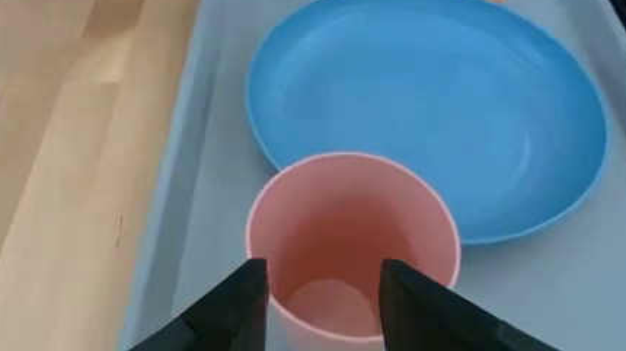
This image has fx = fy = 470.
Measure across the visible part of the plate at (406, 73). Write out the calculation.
Actual size: about 25.5 cm
Opposite edges: (266, 37), (599, 171)
Size in pixels = sqrt((599 - 266)^2 + (171 - 37)^2) = 359 px
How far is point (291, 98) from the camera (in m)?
0.376
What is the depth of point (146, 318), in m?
0.265
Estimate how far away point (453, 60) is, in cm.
39.9
